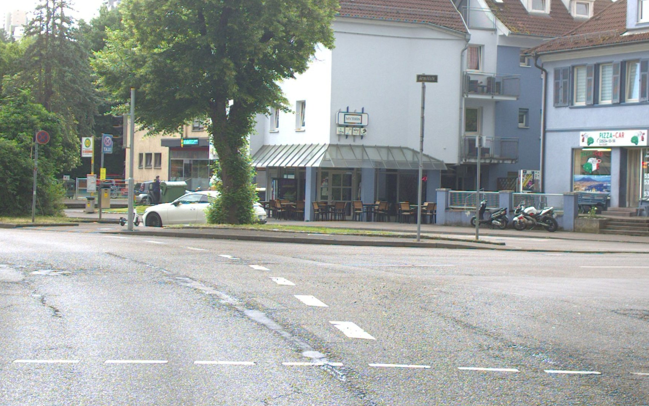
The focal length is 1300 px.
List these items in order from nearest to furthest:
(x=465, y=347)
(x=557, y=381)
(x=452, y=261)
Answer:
(x=557, y=381) → (x=465, y=347) → (x=452, y=261)

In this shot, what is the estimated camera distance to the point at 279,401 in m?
8.93

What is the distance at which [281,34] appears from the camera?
38967 mm

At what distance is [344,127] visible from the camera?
56.5 metres

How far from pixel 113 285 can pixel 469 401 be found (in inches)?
376

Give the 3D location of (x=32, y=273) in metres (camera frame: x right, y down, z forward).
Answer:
(-4.51, 1.08, 20.06)

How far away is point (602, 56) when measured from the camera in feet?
171

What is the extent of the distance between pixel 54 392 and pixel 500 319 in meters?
7.09

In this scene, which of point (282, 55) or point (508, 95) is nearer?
point (282, 55)

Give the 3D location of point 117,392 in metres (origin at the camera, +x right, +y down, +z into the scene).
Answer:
(-1.43, 1.31, 9.02)

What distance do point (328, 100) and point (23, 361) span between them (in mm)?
47592

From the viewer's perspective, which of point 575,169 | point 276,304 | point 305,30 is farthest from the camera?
point 575,169

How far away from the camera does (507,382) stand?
393 inches

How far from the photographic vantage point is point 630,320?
15356mm

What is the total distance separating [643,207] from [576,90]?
245 inches

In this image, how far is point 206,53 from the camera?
37290 mm

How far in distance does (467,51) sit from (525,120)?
16.4 ft

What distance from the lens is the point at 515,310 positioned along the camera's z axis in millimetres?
16053

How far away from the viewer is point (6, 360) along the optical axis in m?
10.5

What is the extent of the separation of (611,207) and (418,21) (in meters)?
12.1

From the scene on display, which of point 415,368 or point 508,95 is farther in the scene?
point 508,95

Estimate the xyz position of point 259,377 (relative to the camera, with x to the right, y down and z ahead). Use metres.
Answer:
(-0.49, 1.30, 9.84)

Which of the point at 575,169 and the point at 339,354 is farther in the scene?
the point at 575,169
